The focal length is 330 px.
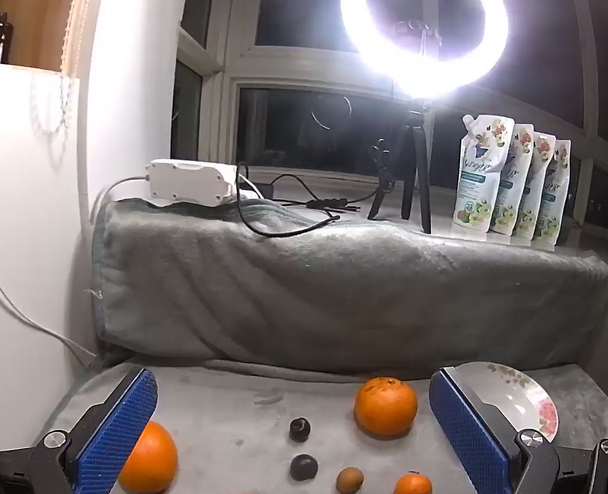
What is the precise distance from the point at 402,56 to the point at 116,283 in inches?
19.74

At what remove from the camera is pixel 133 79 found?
0.426 meters

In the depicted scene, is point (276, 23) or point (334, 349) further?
point (276, 23)

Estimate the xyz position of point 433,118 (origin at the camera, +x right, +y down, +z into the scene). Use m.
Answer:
(0.468, -0.471, 1.052)

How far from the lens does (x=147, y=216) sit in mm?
386

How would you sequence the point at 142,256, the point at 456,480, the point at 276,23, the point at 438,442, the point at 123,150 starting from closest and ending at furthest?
the point at 456,480
the point at 438,442
the point at 142,256
the point at 123,150
the point at 276,23

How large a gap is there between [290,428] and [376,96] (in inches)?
41.31

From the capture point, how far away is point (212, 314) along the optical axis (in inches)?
15.38

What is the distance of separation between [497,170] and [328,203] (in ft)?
1.055

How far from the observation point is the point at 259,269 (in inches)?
14.46

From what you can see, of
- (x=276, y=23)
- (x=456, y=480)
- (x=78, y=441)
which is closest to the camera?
(x=78, y=441)

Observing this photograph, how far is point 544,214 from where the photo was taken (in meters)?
0.549

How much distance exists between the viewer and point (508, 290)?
38.3 cm

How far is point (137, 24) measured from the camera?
0.387m

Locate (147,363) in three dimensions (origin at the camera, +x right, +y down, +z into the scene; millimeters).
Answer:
(-214, 156, 387)

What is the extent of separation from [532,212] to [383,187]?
0.344m

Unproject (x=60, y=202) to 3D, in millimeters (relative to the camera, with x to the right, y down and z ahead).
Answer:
(-291, -61, 310)

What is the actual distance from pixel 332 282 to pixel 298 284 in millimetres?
38

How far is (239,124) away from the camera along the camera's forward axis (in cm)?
108.5

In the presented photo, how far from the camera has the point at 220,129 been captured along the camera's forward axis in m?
1.022

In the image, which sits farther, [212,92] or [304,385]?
[212,92]

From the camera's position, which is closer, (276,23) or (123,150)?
(123,150)

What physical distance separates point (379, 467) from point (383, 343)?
15.7 cm
